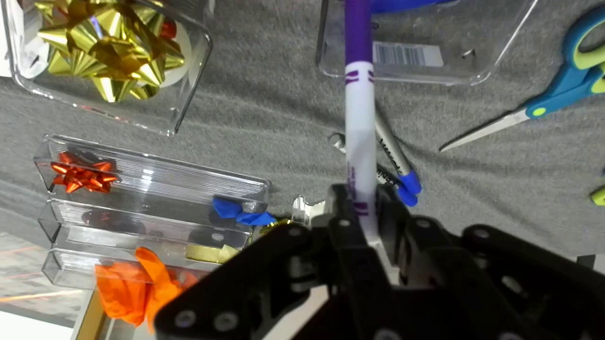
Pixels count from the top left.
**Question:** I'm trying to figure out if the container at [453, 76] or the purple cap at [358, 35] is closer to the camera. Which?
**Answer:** purple cap

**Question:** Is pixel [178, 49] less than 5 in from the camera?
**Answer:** no

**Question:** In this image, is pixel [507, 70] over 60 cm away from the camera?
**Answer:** no

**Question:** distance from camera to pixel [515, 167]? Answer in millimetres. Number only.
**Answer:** 401

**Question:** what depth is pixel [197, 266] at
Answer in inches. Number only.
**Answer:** 19.5

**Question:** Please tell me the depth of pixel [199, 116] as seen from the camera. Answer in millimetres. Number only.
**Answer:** 349

